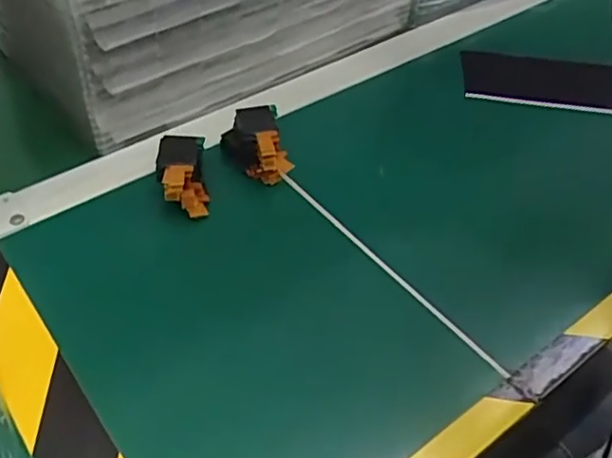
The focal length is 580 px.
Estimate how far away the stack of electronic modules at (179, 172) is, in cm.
43.4
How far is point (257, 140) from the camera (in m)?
0.439
